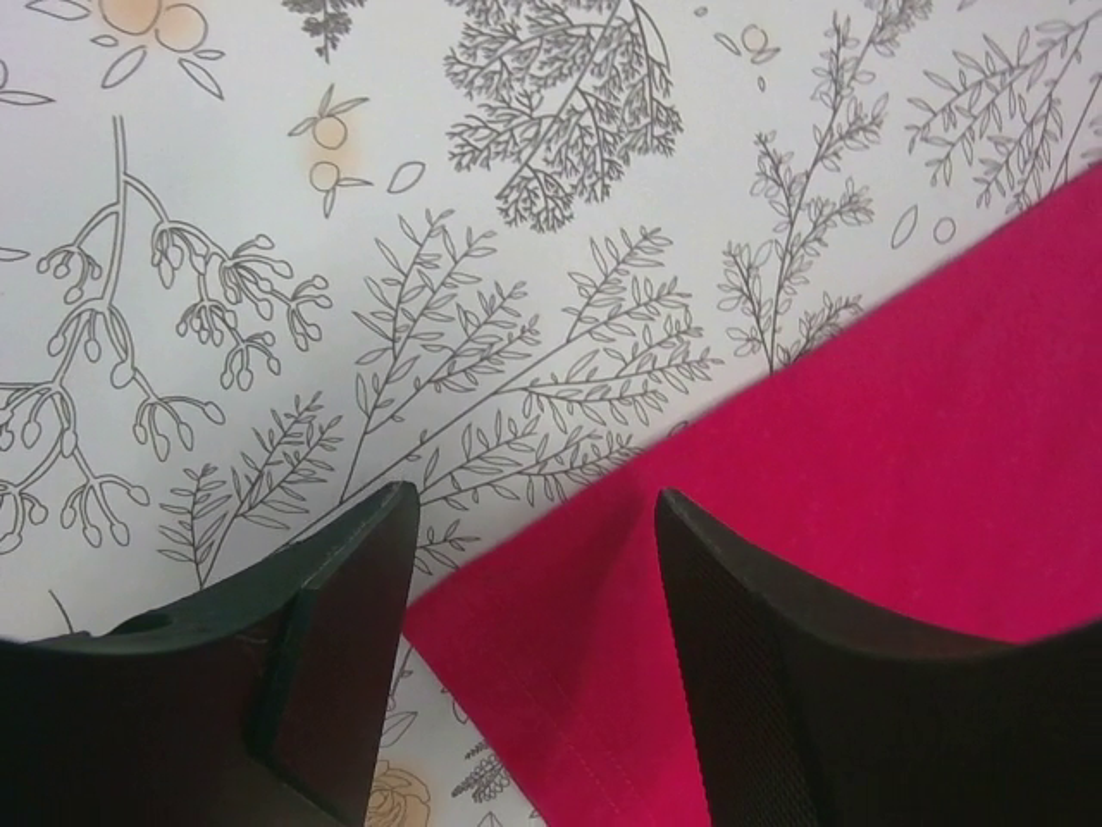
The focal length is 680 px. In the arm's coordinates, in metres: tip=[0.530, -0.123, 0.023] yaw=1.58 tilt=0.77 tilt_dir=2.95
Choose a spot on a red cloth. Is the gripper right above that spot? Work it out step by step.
Red cloth: pixel (916, 464)
Spot straight below the gripper: (525, 492)
Gap right in the picture ≈ 0.102 m
Gap up in the picture ≈ 0.003 m
Picture right, in the arm's axes = (cos(yaw), sin(yaw)) = (cos(1.58), sin(1.58)) = (-0.009, 1.000)
Picture up, in the arm's axes = (-sin(yaw), cos(yaw)) = (-1.000, -0.009)
Move = gap right × picture right + gap up × picture up = 0.102 × (-0.009, 1.000) + 0.003 × (-1.000, -0.009) = (-0.004, 0.102) m
Goal = tip + move = (0.530, -0.123) + (-0.004, 0.102) = (0.526, -0.021) m
Length of the move = √((-0.004)² + 0.102²) = 0.102 m
Lined up (within 0.02 m)? 0.102 ≥ 0.02, so no
